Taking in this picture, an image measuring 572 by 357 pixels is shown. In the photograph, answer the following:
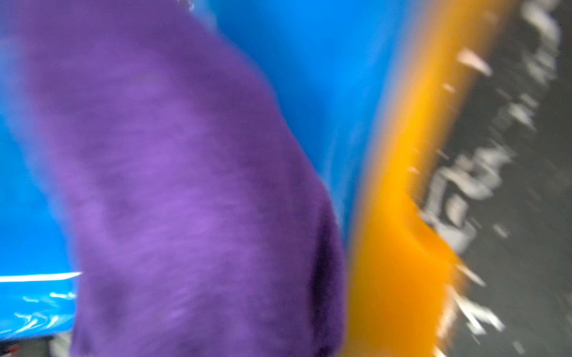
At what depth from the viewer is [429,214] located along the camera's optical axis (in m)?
0.10

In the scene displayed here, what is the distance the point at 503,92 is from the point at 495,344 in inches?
4.50

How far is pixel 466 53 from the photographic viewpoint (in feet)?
0.30

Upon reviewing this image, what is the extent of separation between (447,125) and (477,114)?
0.040ft

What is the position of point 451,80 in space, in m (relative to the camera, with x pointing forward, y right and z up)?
(0.095, 0.082, 0.044)

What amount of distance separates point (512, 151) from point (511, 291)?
2.45 inches

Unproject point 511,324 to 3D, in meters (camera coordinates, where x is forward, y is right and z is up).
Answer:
(0.097, 0.113, -0.065)

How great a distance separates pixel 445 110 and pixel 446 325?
104 mm

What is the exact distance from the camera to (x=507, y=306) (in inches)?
3.82

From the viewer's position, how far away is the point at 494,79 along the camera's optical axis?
0.09 metres

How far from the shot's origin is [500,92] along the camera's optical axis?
9.0cm

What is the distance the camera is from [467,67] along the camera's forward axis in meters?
0.09

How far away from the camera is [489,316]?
0.327ft

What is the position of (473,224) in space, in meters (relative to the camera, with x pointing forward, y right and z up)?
(0.098, 0.095, -0.020)

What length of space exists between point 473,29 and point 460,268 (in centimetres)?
10.7

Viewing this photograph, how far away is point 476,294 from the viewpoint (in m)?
0.10

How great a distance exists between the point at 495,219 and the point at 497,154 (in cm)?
2.9

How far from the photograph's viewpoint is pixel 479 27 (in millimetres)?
90
